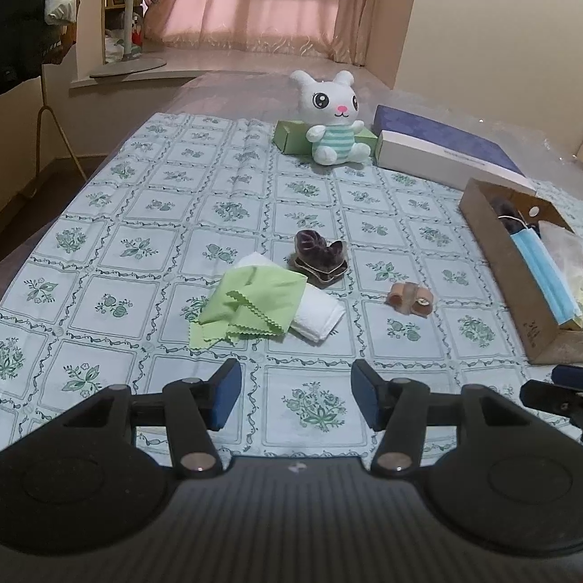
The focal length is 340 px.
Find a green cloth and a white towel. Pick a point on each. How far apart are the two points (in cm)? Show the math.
Green cloth: pixel (254, 300), depth ≈ 29.0 cm
White towel: pixel (319, 312), depth ≈ 30.7 cm
Offset in the image plane ≈ 5.9 cm
Depth offset = 30.7 − 29.0 = 1.7 cm
Straight-line distance = √(offset in the image plane² + depth offset²) = √(5.9² + 1.7²) = 6.1 cm
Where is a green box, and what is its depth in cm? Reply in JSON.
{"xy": [289, 134], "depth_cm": 56.1}
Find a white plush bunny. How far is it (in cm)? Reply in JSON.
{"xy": [327, 104], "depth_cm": 49.9}
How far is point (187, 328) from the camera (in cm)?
29.8
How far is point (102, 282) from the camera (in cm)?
31.6
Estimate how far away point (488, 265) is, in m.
0.442
